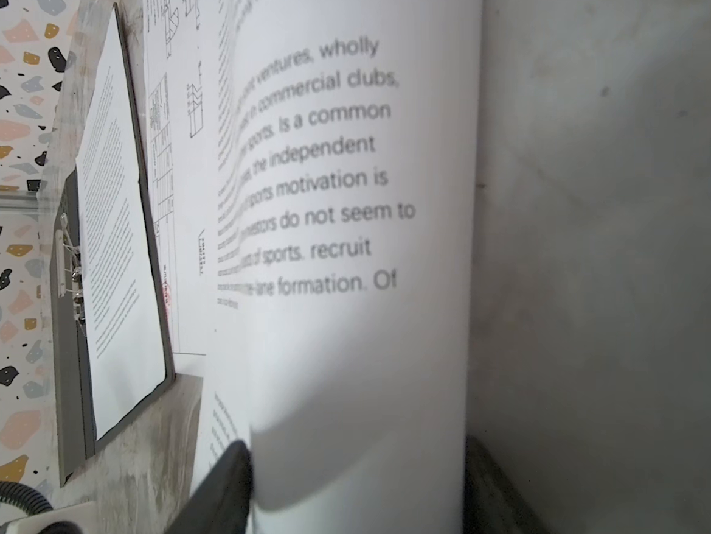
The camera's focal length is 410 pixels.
Prompt: Which is farther from the spot the photo was taken from, the point at column 199, row 351 or the point at column 43, row 277?
Response: The point at column 43, row 277 is farther.

Prompt: Give the depth of the point at column 491, row 254 relative to the camera. Round it.
Response: Estimated at 9 cm.

Prompt: need distance the point at column 55, row 379 to the point at column 122, row 262
Round it.
Response: My estimate is 42 cm.

Prompt: Give me the range from the camera to the point at column 695, row 364. Round it.
Response: Roughly 7 cm.

Prompt: Which is closer to the camera if you compare the point at column 55, row 379 and the point at column 122, row 262?
Response: The point at column 122, row 262 is closer to the camera.

